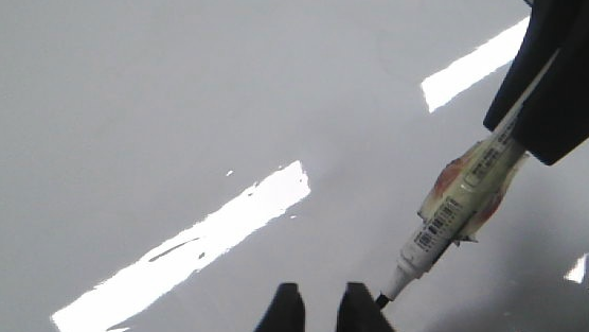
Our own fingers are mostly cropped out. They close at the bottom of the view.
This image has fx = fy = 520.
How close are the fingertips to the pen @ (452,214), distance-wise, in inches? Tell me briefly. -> approx 4.2in
